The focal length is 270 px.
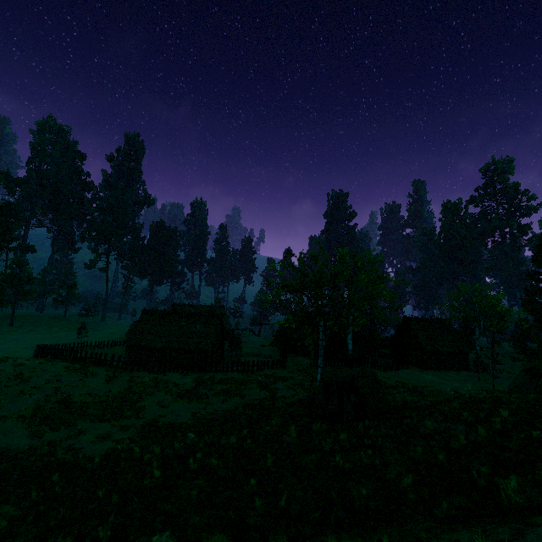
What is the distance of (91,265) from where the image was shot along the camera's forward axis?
63.4 metres

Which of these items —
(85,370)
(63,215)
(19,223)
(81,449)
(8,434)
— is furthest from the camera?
(63,215)

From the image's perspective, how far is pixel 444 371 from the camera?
41.6 meters

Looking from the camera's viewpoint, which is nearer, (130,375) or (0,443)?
(0,443)

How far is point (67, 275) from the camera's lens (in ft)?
212

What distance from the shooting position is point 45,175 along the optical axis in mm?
74938

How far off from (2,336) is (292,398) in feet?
187

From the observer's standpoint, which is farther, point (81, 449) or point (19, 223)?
point (19, 223)

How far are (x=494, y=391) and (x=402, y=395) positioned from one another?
11.6 metres

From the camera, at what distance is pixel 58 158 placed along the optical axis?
3036 inches

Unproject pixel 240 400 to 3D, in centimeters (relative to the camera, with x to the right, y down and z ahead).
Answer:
(-232, 967, 2030)

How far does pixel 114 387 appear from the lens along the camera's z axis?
22.4m

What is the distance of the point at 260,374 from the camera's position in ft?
97.0

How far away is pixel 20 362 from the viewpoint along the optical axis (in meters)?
24.7

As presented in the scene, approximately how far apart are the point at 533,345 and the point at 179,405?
8830 cm

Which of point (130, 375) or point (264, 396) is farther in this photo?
point (130, 375)

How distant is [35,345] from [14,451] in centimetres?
3981

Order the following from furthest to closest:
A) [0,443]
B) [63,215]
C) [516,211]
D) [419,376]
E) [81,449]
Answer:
1. [516,211]
2. [63,215]
3. [419,376]
4. [0,443]
5. [81,449]

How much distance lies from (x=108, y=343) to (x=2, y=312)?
37871 millimetres

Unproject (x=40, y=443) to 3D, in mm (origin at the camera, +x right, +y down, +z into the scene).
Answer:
(-11702, 8739, 13742)

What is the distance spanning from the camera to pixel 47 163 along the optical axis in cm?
7644

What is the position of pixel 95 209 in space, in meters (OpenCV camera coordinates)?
(-46.04, -16.09, 71.00)

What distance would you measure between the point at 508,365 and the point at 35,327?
96643mm
